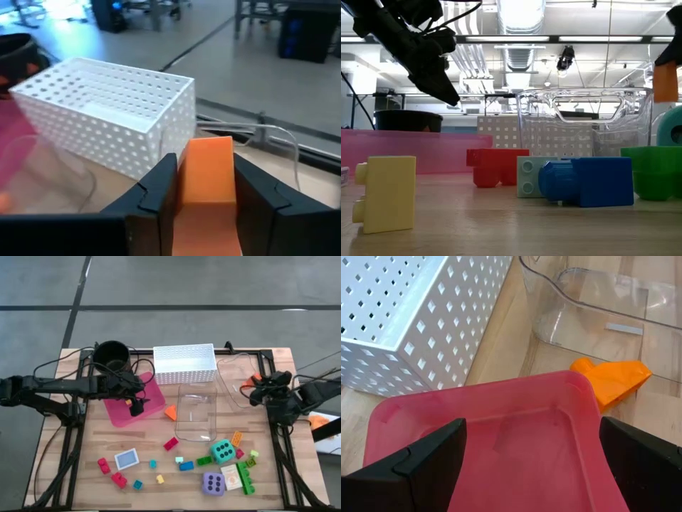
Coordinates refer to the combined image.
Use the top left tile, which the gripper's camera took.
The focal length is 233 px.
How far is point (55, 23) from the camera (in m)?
4.265
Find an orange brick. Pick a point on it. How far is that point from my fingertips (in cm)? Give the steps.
Where the fingertips would meet: pixel (205, 167), depth: about 10.9 cm
Orange brick: pixel (205, 170), depth: about 8.9 cm
Ahead = object depth - fingertip depth = 8.9 - 10.9 = -2.0 cm
Right of the fingertips: about -0.2 cm
Down from the fingertips: about -0.2 cm
Straight-line distance = sqrt(ahead^2 + right^2 + down^2) = sqrt((-2.0)^2 + (-0.2)^2 + (-0.2)^2) = 2.0 cm
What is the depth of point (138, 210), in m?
0.059
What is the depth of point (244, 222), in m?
0.080
